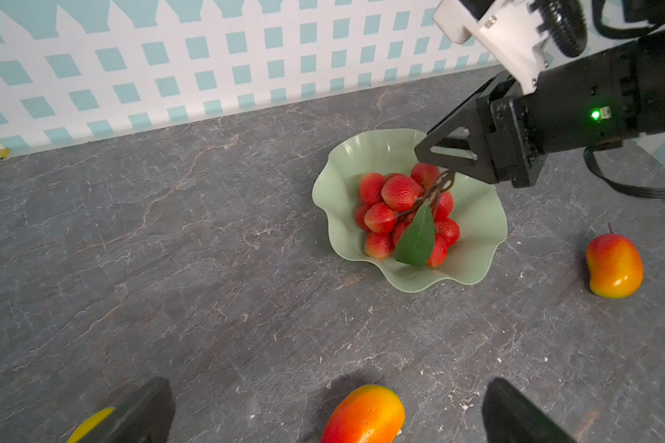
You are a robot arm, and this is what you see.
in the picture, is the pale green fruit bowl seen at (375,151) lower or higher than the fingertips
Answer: Higher
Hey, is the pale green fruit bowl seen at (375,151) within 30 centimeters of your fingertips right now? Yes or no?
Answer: No
